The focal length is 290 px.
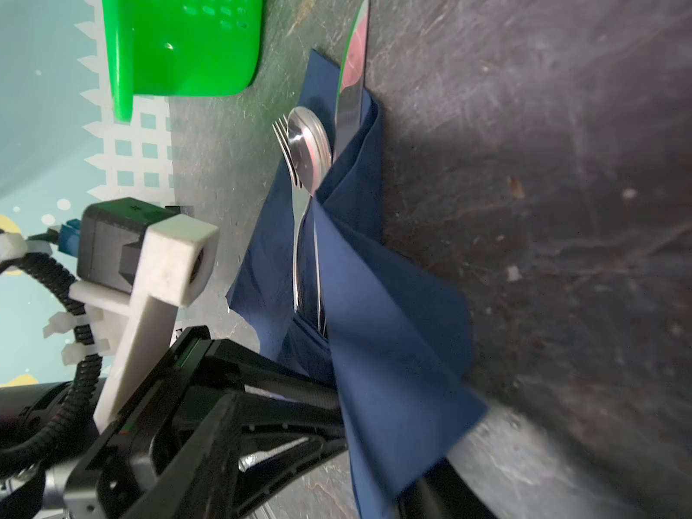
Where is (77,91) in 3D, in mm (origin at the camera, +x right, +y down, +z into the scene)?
(-532, -311, 503)

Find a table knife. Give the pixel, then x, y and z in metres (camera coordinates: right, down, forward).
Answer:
[352, 76], at (0.003, -0.084, 0.140)

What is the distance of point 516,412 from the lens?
101 mm

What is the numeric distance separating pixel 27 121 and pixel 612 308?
797 millimetres

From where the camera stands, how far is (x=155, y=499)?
0.180 feet

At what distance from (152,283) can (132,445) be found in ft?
0.192

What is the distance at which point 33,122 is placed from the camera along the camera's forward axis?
18.34 inches

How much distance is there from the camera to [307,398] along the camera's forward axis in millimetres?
155

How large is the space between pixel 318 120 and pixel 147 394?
5.93 inches

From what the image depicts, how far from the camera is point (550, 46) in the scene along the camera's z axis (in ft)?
0.279

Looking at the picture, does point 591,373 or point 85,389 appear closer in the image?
point 591,373

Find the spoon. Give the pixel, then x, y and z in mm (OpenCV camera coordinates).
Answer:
(310, 148), at (-19, -55, 151)

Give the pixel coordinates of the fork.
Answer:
(283, 130)

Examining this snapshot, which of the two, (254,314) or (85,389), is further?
(254,314)

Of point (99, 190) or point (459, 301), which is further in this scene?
point (99, 190)

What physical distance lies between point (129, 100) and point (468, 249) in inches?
8.08

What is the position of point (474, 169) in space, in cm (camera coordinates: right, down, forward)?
(4.3, -2.9, 10.4)

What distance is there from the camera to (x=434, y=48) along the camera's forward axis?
4.33 inches

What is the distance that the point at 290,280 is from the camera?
0.644 feet

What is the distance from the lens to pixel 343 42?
0.478 ft
